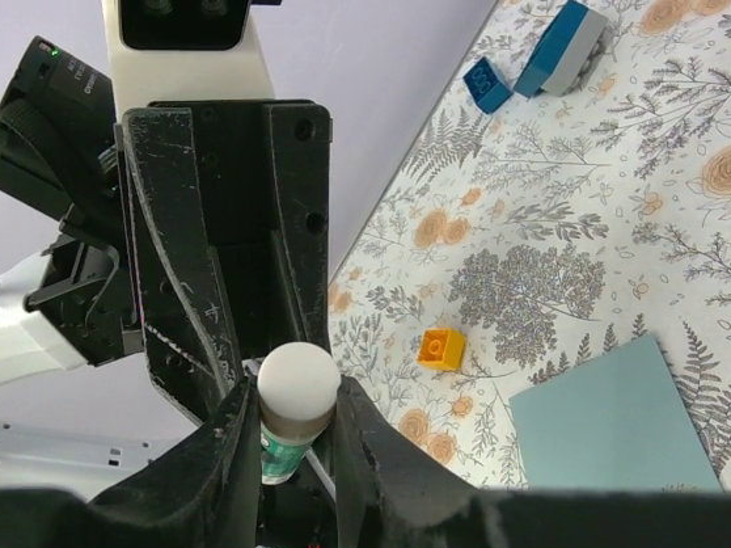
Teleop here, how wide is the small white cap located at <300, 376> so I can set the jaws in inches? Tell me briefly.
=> The small white cap located at <300, 376>: about 0.8in.
